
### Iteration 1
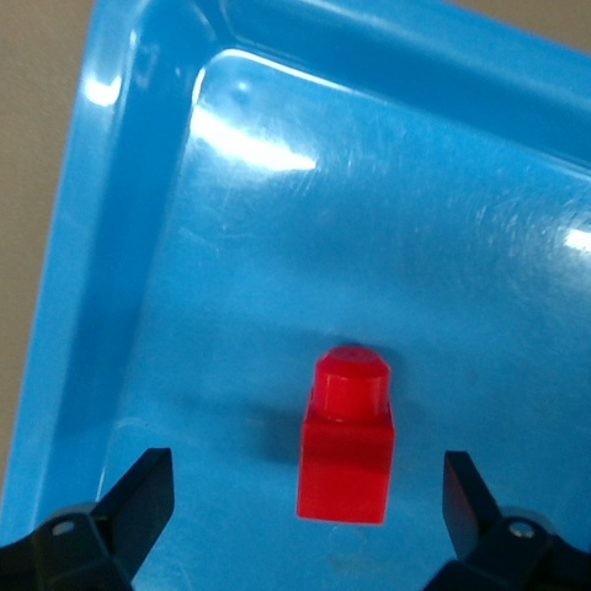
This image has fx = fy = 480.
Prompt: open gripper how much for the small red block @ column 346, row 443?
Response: 3.1 cm


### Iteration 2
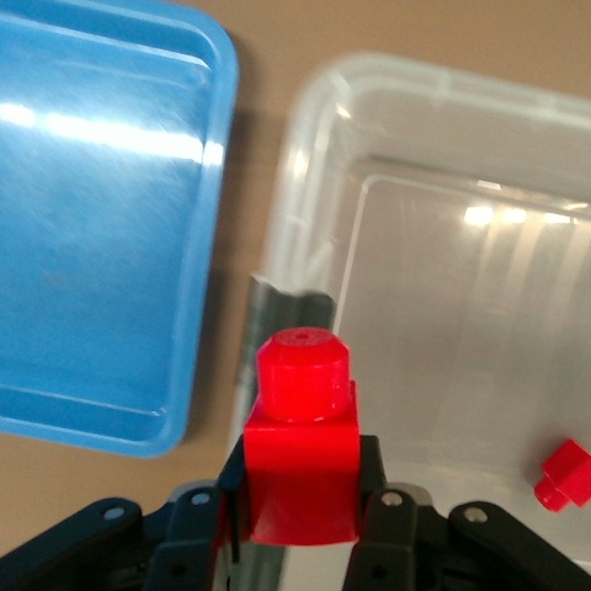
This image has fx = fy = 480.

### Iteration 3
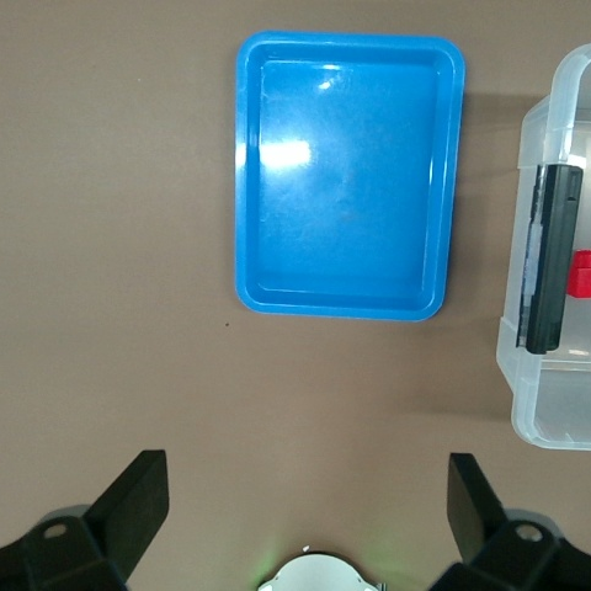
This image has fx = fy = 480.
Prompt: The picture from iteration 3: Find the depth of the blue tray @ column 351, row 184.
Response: 59.8 cm

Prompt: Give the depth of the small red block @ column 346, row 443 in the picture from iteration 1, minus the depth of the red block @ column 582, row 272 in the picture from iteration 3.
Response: -41.5 cm

